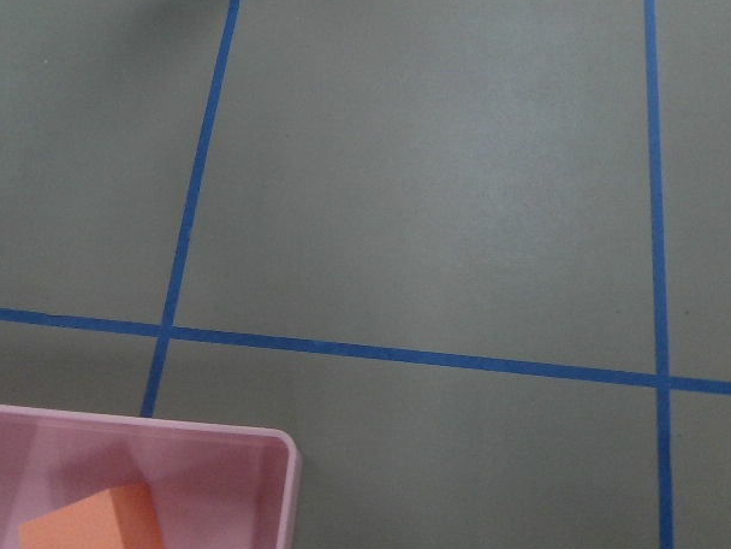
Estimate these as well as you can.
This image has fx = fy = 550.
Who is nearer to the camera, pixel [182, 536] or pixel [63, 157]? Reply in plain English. Should be pixel [182, 536].
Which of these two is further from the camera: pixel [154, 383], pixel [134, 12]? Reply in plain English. Pixel [134, 12] is farther.
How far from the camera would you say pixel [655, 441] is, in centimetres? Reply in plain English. The depth is 41.7 cm.
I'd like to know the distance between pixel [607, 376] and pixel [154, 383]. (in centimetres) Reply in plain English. They're about 35.5 cm apart.
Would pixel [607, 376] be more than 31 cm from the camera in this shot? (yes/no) Yes
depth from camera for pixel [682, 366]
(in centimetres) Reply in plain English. Roughly 43.2 cm from the viewpoint.
